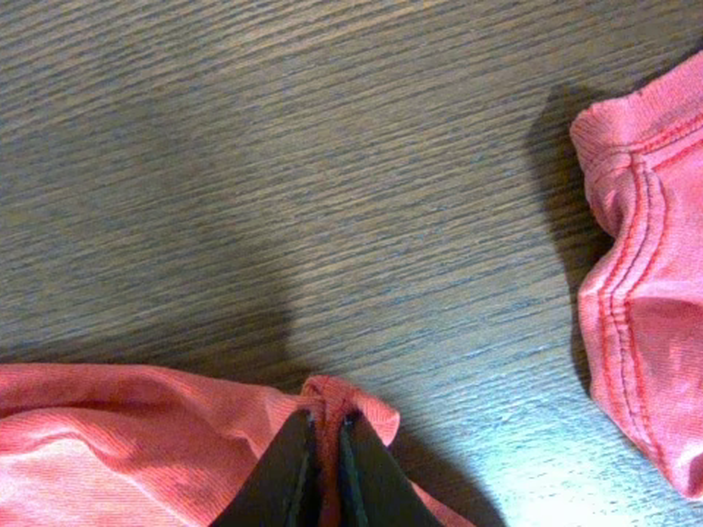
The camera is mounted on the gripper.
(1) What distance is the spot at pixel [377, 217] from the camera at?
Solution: 135 mm, roughly.
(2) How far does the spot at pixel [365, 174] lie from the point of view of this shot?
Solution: I'd say 135 mm.
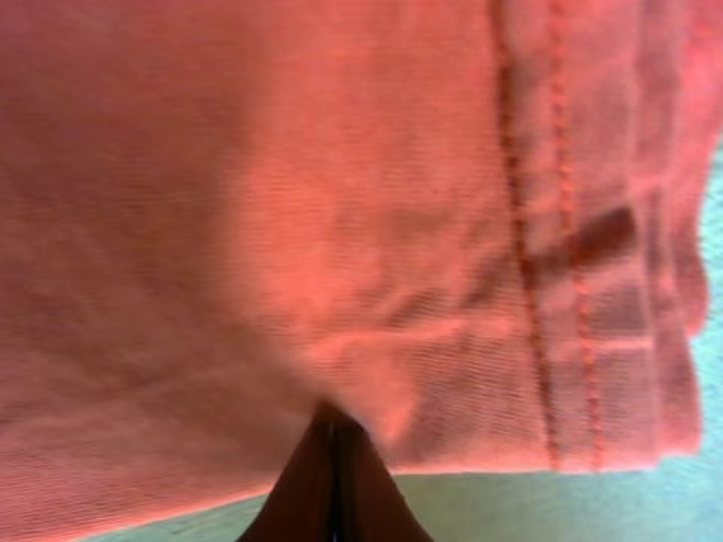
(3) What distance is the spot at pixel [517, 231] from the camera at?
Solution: 72 mm, roughly.
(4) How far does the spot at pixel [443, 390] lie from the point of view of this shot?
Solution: I'd say 85 mm.
